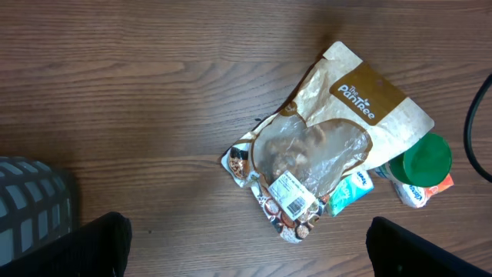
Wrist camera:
After flipping this image so left swaps with right, is the teal-green wrapper on the left or right?
left
Which side of centre, right or left, is the only one the teal-green wrapper is absent from?
left
